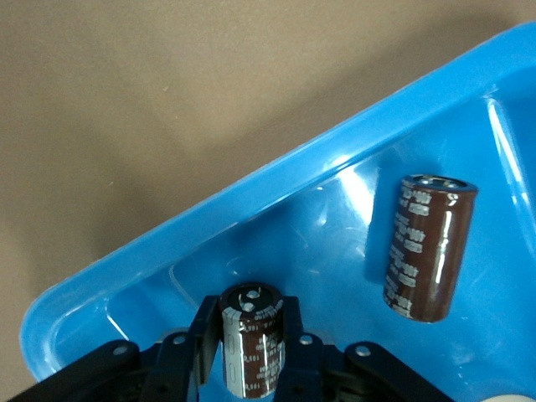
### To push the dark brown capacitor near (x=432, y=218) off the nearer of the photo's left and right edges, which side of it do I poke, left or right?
left

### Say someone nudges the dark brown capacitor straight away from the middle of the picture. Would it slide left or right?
right

